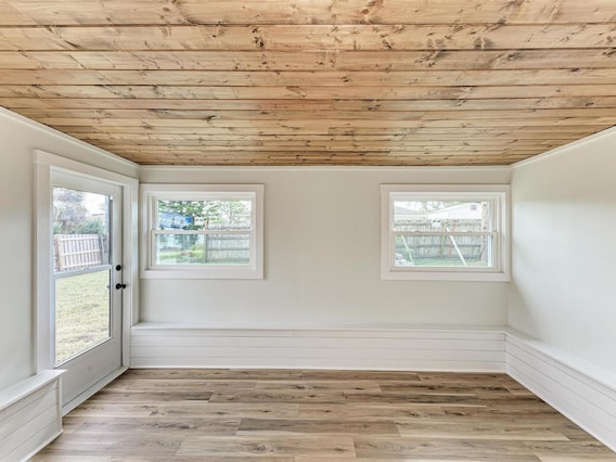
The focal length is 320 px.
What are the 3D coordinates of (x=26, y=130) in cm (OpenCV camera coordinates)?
(-194, -69, 222)

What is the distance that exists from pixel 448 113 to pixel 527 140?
3.56 feet

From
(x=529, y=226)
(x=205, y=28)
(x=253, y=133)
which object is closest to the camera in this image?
(x=205, y=28)

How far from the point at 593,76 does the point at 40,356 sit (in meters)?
3.82

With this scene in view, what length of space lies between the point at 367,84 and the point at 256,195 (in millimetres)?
2215

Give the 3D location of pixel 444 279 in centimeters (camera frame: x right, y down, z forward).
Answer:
(155, 55, 365)

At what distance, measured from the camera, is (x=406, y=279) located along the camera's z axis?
3.66 meters

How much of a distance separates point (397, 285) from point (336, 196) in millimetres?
1233

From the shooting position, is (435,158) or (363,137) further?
(435,158)

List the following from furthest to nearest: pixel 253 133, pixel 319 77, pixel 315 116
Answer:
pixel 253 133
pixel 315 116
pixel 319 77

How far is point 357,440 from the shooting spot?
229cm

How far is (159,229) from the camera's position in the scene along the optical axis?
380 cm

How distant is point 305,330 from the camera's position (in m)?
3.48

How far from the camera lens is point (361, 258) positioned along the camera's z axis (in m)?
3.67

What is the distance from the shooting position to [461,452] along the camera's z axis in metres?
2.17

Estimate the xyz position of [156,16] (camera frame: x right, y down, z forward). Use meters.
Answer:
(-0.58, -0.82, 1.22)

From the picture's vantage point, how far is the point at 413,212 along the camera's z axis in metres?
3.78

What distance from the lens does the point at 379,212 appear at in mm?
3669

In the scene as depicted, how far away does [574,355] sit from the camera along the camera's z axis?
2.70 meters

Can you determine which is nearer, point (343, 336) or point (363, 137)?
point (363, 137)

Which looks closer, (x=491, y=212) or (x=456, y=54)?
(x=456, y=54)

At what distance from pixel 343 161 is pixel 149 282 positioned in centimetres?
259

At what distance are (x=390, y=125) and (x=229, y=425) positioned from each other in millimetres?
2553
